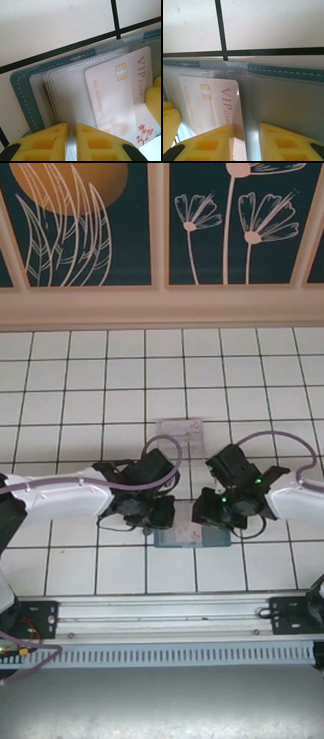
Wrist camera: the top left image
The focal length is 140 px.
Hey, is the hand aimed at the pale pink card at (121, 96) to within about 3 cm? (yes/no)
no
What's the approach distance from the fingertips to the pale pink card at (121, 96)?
0.014 m
